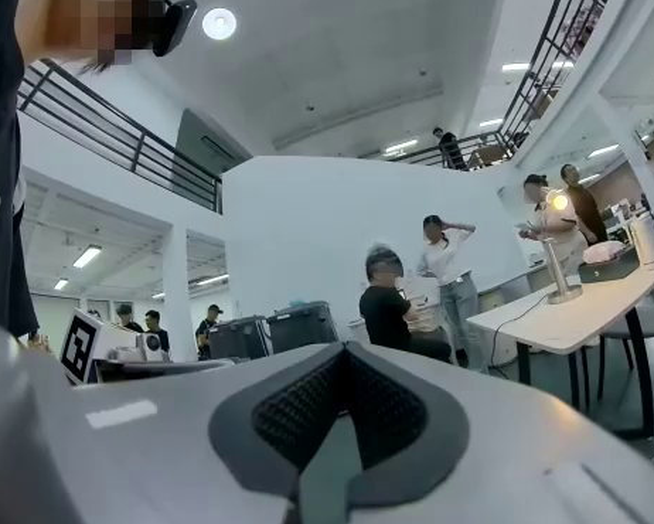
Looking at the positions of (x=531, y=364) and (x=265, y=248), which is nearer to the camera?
(x=531, y=364)

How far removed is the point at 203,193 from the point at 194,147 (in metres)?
1.96

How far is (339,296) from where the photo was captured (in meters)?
2.63

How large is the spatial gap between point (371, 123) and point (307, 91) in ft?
7.57

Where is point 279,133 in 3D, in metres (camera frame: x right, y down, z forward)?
(-1.531, -3.884, 5.862)

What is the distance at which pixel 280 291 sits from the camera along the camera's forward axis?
287.8 centimetres

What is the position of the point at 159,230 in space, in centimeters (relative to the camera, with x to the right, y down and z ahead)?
(-227.2, -37.5, 251.8)

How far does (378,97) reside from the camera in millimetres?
4909

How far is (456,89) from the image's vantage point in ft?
13.63

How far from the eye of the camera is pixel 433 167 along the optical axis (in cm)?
248.2

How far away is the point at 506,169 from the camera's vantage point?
3.45 meters

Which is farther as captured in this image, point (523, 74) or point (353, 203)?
point (523, 74)

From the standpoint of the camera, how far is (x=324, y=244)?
278.0 centimetres

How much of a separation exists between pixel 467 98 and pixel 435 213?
190.35 inches

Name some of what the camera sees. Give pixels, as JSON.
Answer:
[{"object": "lamp", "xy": [557, 207]}, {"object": "table", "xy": [595, 303]}]

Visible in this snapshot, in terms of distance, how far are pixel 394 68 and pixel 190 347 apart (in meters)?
7.00

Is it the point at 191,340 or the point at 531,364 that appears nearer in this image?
the point at 531,364

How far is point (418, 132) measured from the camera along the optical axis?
636.7 centimetres
